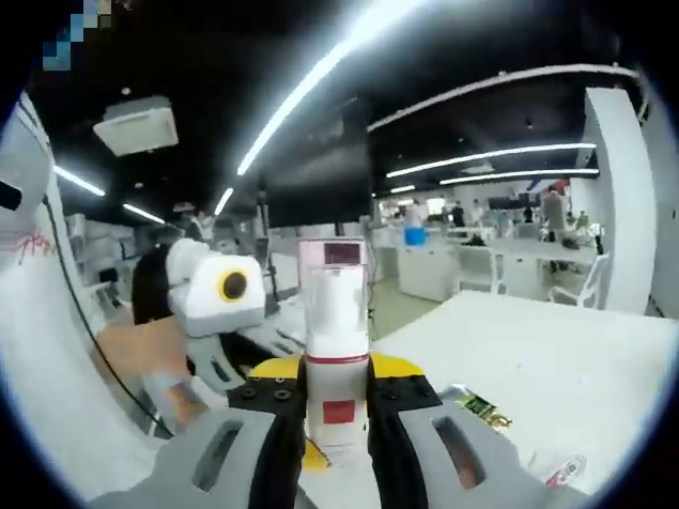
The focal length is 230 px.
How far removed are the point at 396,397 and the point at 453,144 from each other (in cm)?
473.7

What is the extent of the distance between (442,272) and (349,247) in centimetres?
219.5

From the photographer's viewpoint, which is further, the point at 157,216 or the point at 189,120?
the point at 157,216

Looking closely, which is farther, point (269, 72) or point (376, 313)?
point (376, 313)

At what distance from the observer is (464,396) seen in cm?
41.5

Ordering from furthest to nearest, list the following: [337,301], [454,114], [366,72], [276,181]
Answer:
1. [454,114]
2. [366,72]
3. [276,181]
4. [337,301]

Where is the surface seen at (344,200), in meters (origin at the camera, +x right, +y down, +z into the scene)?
(0.014, -0.144, 0.593)

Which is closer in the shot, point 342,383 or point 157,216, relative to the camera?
point 342,383

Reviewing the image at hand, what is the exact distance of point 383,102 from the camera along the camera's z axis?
2507 millimetres

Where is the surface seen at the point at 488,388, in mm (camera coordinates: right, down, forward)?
(383, 343, 412)

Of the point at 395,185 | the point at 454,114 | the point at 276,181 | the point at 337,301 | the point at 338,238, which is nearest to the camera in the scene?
the point at 337,301

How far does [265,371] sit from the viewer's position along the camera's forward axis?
86 millimetres

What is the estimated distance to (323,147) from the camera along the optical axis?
2.061 ft

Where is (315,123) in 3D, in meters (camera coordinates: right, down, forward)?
(-0.075, -0.427, 0.647)

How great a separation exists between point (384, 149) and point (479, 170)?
259.1cm

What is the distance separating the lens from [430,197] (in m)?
5.593

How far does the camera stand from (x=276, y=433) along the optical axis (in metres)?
0.049

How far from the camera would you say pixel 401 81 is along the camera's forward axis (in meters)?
2.055

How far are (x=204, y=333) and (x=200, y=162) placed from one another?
4125 mm

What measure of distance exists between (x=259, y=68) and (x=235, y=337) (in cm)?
241.6

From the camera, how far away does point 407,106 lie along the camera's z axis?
2.537 metres

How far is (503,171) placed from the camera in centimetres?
406.8
